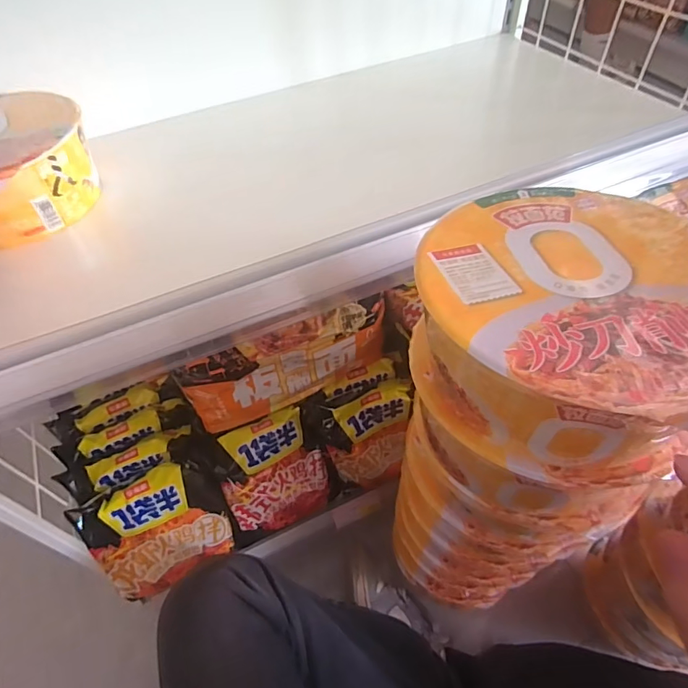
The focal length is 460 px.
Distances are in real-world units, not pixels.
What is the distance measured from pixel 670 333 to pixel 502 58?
61.8 centimetres

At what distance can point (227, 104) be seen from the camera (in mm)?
538

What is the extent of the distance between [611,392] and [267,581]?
38.9cm

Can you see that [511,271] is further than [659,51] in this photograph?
No

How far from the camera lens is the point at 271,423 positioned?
0.558m

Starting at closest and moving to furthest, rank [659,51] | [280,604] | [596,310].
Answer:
[596,310] < [280,604] < [659,51]

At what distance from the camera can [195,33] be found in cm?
49.6

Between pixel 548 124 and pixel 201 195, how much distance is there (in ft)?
1.552

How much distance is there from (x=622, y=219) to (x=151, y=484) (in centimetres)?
50.2

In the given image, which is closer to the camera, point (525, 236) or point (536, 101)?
point (525, 236)

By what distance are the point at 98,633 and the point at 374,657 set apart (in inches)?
18.50

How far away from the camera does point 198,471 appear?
0.524 metres

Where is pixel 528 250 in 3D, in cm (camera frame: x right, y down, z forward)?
(9.6, -4.8, 24.3)

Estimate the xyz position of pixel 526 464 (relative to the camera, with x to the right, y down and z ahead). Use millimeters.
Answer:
(90, 60, 226)

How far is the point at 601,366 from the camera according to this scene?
0.606 ft

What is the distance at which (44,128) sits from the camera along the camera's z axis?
0.392 metres

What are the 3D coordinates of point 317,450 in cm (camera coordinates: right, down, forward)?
(-3.4, 13.7, 57.9)

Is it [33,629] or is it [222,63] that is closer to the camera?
[222,63]

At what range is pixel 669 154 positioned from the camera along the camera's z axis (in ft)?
1.511

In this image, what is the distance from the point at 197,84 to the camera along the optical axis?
519 millimetres

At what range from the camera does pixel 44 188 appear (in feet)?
1.234

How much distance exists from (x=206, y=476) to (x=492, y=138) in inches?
25.49

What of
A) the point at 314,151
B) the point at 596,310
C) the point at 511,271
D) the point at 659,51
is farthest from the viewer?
the point at 314,151
